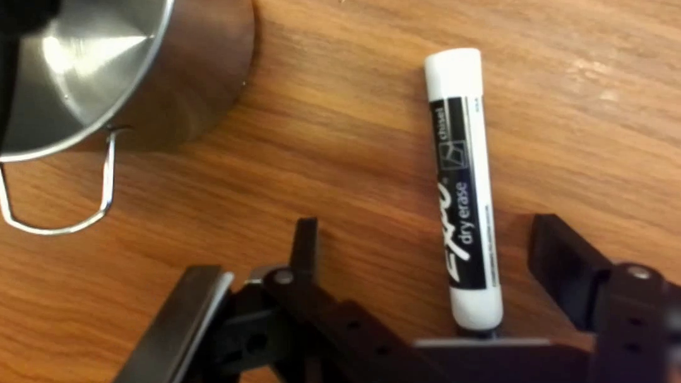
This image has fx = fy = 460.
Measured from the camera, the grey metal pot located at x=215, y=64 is 151 mm away.
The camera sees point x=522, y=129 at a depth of 171 mm.
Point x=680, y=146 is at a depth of 162 mm.
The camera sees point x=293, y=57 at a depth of 182 mm.
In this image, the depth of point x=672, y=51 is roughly 160 mm.
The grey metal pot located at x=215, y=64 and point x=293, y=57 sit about 40 mm from each other.
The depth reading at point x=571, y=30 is 165 mm.
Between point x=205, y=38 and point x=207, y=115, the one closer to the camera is point x=205, y=38.
